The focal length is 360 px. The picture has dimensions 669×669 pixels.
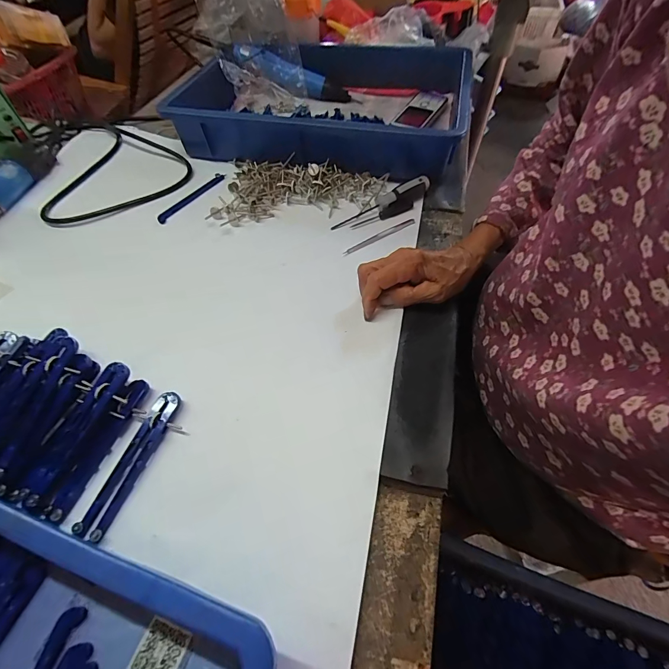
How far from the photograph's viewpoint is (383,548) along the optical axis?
0.842 feet

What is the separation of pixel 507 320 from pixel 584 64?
0.726 feet

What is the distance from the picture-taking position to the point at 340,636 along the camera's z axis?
0.733ft

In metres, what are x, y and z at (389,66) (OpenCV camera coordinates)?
(0.100, -0.485, 0.652)

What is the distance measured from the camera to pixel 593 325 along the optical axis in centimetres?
23.0

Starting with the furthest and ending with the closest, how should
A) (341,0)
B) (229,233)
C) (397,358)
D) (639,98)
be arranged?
(341,0), (229,233), (397,358), (639,98)

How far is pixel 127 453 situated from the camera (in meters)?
0.300

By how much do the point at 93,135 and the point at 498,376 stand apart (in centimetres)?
74.1

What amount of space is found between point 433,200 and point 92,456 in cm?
48.5

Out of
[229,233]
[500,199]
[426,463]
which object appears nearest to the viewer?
[426,463]

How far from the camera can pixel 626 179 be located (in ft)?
0.652

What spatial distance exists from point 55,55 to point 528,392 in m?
1.230

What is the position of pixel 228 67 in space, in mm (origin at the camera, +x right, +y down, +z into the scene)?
(-188, -472, 636)

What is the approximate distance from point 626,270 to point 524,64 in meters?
2.687

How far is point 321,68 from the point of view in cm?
64.1

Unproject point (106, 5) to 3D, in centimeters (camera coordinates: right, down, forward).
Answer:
(-80.8, -116.7, 127.8)

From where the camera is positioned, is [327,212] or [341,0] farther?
[341,0]

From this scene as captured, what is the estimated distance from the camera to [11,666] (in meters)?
0.218

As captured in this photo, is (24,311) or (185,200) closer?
(24,311)

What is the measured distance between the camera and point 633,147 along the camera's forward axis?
0.190 m

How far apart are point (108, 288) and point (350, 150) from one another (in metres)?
0.380

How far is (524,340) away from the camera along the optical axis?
31.7 cm

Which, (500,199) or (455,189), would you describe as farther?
(455,189)
